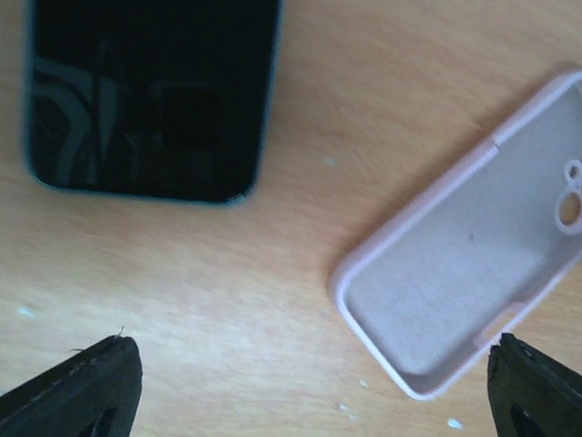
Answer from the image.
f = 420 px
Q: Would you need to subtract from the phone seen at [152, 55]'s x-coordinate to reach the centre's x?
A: no
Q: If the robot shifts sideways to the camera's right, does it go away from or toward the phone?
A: away from
